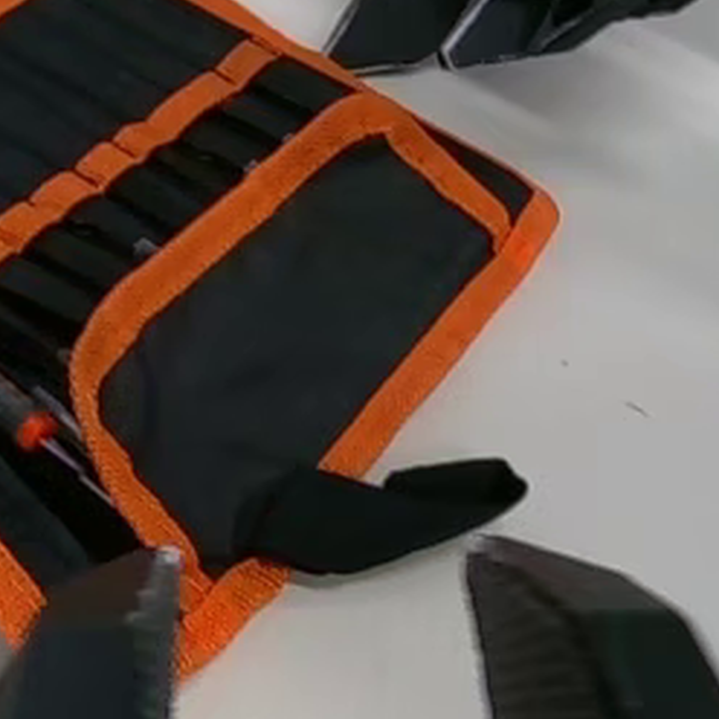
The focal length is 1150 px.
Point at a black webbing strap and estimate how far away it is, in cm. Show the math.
Location: (326, 526)
Edges: (237, 525), (504, 511)
Apparent size = √((504 − 237)² + (525 − 511)²) = 267 px
Physical size ≈ 5.7 cm
Depth = focal length × physical size / apparent size = 1150 × 5.7 / 267 = 24.6 cm
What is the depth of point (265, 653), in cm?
21.2
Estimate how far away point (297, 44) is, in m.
0.32
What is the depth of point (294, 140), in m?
0.29
